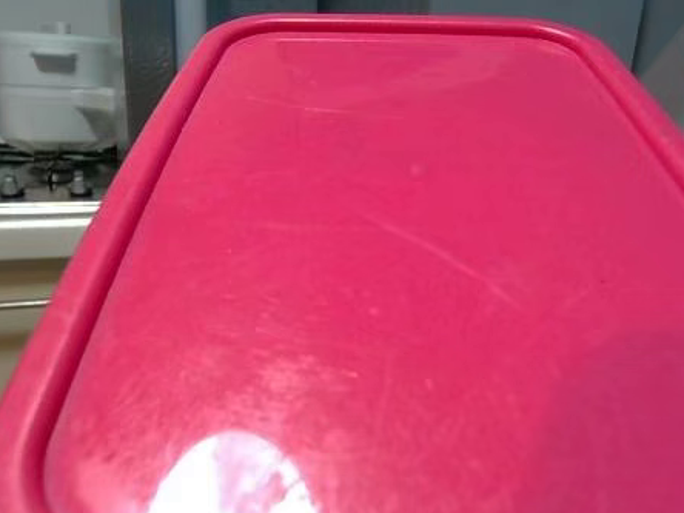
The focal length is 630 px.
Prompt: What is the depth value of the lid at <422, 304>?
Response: 0.077 meters

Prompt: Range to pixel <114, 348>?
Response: 0.068 meters

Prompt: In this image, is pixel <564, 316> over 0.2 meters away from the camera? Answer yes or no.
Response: no

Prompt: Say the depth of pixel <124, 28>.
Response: 0.267 meters

